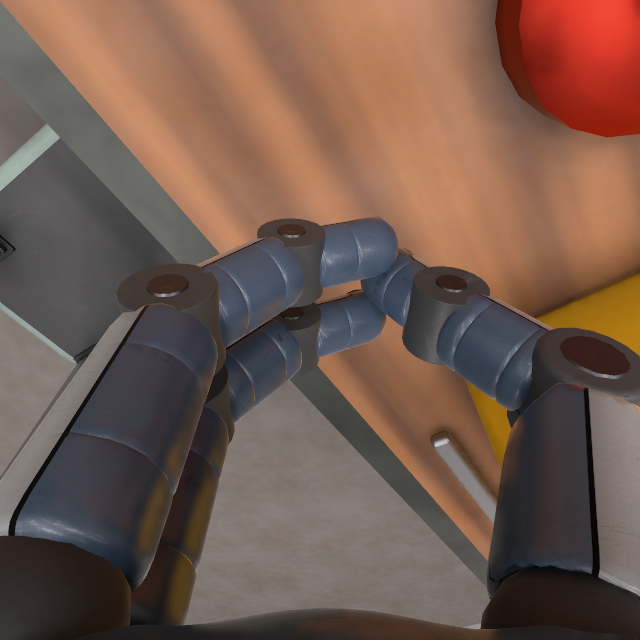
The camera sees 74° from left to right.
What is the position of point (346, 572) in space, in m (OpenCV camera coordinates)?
(0.141, 1.341, 2.252)

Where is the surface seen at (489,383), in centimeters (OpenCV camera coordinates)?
(3.6, 1.4, 9.1)

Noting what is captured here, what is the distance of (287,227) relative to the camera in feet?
0.327

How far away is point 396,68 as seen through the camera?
0.159 metres

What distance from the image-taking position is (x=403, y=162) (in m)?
0.179

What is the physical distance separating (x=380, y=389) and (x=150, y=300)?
20.3 centimetres

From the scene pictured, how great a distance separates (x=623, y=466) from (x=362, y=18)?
15.9cm

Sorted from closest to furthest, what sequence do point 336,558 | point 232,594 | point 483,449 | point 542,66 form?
point 542,66
point 483,449
point 336,558
point 232,594

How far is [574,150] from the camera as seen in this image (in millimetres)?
177

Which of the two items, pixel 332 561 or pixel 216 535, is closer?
pixel 216 535

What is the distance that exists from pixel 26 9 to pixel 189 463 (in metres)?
0.172

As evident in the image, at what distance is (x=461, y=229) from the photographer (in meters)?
0.198

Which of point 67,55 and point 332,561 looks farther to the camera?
point 332,561

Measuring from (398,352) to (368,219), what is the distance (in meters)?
0.145

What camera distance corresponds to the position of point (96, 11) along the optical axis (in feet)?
0.487

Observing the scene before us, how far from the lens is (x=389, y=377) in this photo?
25.3 centimetres

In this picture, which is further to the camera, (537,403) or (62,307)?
(62,307)

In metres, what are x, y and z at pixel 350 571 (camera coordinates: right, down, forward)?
(0.162, 1.332, 2.246)

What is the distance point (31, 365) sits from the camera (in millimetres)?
1378

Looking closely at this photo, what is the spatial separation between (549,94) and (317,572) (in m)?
2.540

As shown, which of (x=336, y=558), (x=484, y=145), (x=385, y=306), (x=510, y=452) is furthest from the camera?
(x=336, y=558)

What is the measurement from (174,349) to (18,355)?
1.598 m

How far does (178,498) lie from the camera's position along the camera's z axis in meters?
0.069
